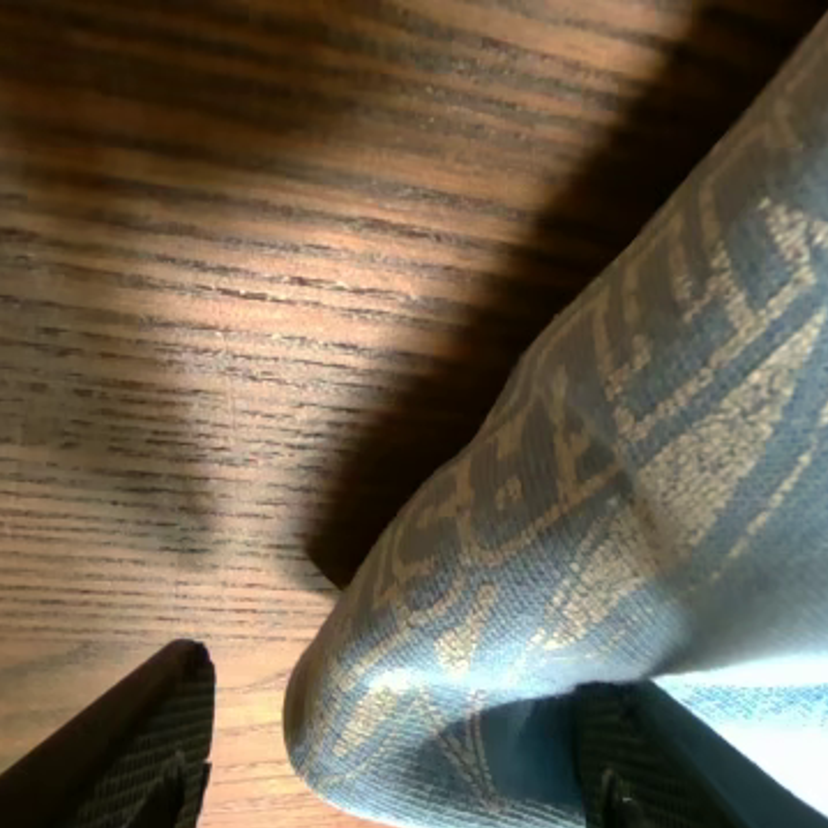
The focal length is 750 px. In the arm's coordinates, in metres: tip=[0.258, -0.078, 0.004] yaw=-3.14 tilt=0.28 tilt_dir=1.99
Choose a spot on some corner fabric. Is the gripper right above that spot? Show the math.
Corner fabric: at (778, 506)
Where the gripper would land: (392, 682)
Gap right in the image ≈ 0.039 m
Gap up in the image ≈ 0.032 m
Image right, in the arm's axes = (cos(yaw), sin(yaw)) = (cos(-3.14), sin(-3.14)) = (-1.000, -0.002)
Image up, in the arm's axes = (-sin(yaw), cos(yaw)) = (0.002, -1.000)
Move = gap right × image right + gap up × image up = 0.039 × (-1.000, -0.002) + 0.032 × (0.002, -1.000) = (-0.039, -0.032) m
Target = tip + move = (0.258, -0.078) + (-0.039, -0.032) = (0.219, -0.110) m
Length of the move = √((-0.039)² + (-0.032)²) = 0.050 m
Lined up (within 0.02 m)? 0.050 ≥ 0.02, so no
